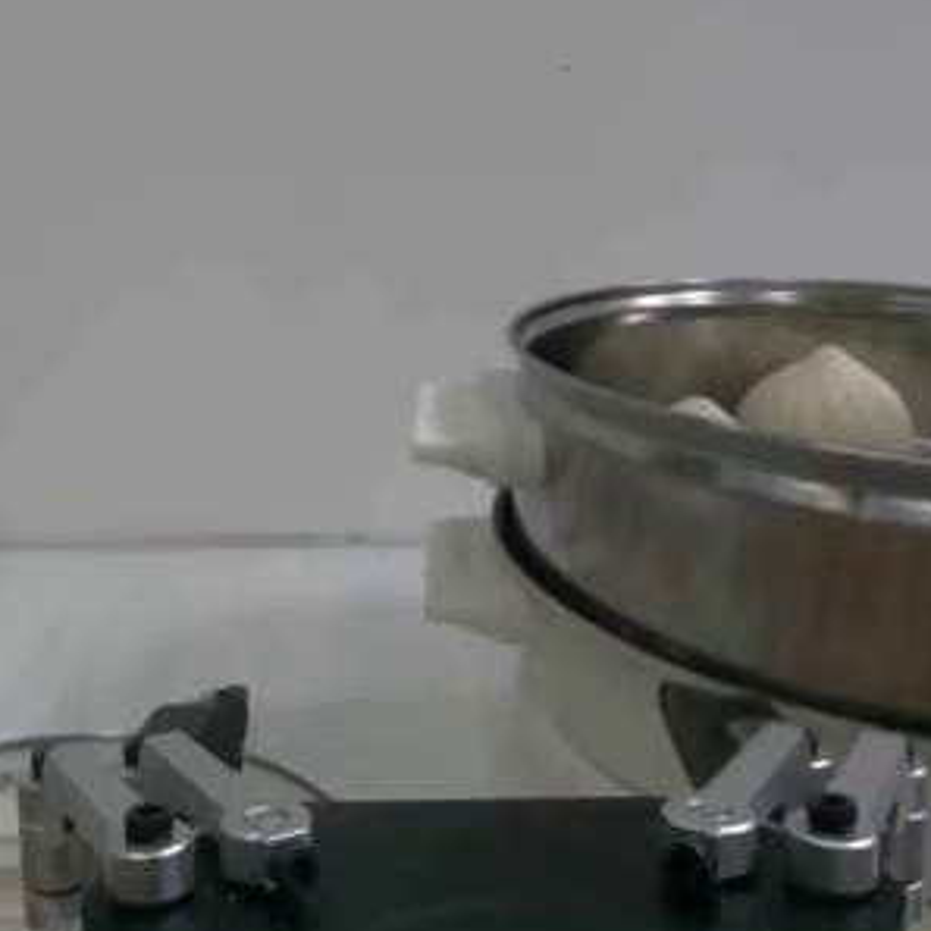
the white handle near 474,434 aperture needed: 1.6in
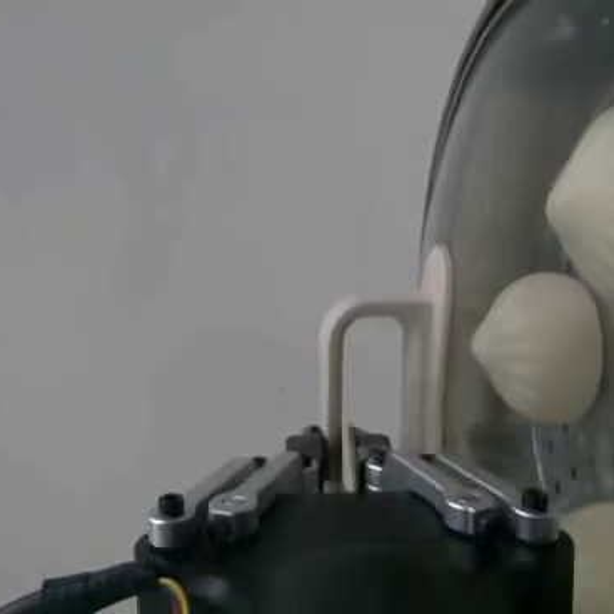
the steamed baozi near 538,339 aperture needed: 2.3in
